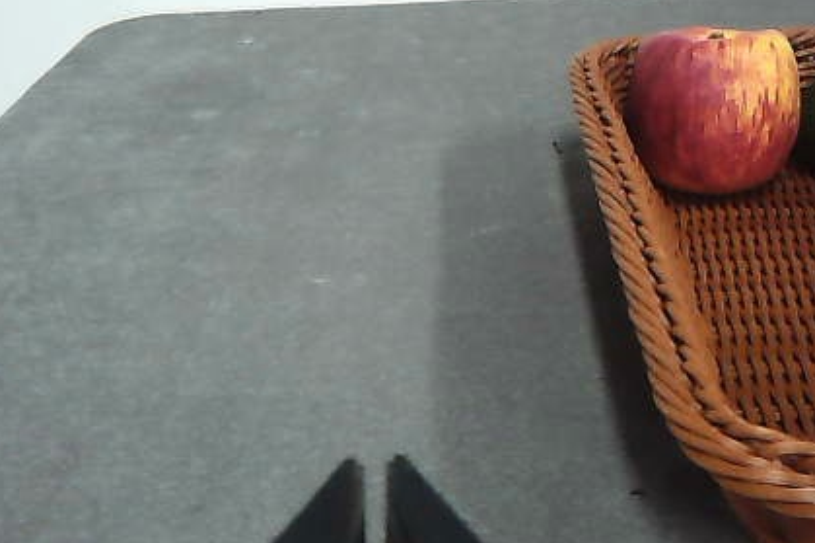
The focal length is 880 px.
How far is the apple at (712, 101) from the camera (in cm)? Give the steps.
Actual size ≈ 6.8 cm
Endpoints: (708, 193), (716, 28)
Apparent size = √((716 - 708)² + (193 - 28)²) = 165 px
Distance from the camera = focal length · actual size / apparent size = 880 · 6.8 / 165 = 36.3 cm
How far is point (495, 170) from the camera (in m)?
0.453
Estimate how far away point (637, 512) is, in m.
0.262
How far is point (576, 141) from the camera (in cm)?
47.5
